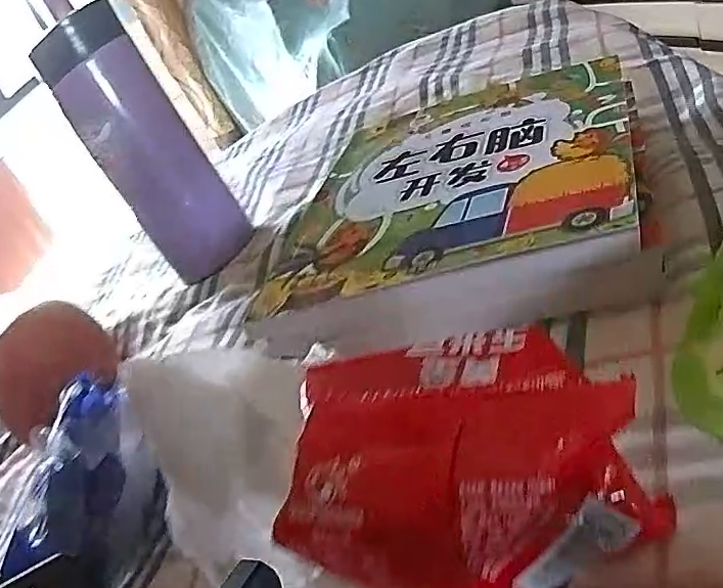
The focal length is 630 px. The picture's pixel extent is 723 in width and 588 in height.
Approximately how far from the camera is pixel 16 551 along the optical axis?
0.183 m

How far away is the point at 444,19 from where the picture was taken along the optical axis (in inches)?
55.75

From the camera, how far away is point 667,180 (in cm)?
20.9

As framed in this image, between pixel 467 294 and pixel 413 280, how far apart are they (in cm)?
1.8

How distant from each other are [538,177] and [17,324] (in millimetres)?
283

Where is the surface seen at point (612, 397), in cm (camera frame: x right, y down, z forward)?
(4.3, 1.7, 10.1)

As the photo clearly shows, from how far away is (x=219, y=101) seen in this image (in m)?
2.042

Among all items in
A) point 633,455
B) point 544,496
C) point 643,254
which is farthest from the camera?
point 643,254

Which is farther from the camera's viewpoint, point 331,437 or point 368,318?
point 368,318

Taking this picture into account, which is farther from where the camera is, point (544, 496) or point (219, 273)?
point (219, 273)

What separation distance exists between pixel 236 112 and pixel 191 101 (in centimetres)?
22.0

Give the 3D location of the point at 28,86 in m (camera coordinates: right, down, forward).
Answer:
(-1.795, -1.129, 2.863)

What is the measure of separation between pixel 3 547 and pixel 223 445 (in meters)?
0.232

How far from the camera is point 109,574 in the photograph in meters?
0.193

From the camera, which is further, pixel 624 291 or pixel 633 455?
pixel 624 291

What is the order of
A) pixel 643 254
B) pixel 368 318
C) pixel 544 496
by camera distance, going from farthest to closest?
pixel 368 318 > pixel 643 254 > pixel 544 496

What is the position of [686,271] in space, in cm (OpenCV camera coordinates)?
(9.5, -0.9, 17.0)

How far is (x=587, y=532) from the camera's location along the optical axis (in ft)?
0.362

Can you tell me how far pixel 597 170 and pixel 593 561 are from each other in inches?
5.35

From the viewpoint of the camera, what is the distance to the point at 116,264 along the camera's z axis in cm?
51.0

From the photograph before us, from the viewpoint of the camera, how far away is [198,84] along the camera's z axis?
6.623ft

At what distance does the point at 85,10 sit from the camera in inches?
12.15

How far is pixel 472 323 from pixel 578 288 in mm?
35
